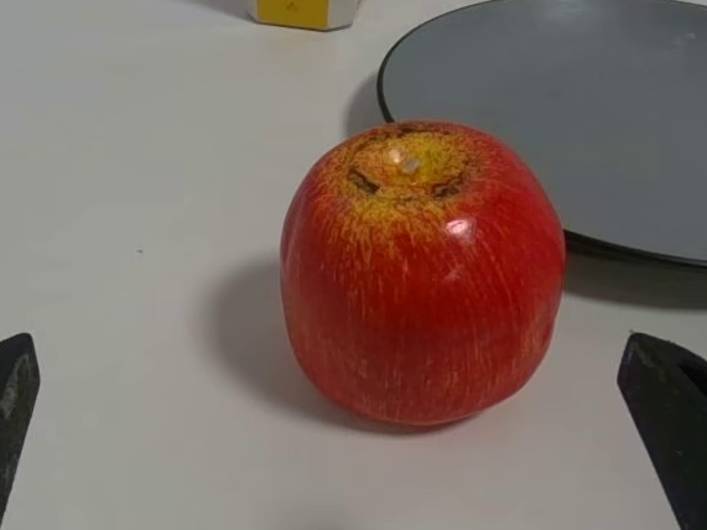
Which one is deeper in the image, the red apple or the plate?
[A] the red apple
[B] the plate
B
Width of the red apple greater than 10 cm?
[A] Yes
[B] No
B
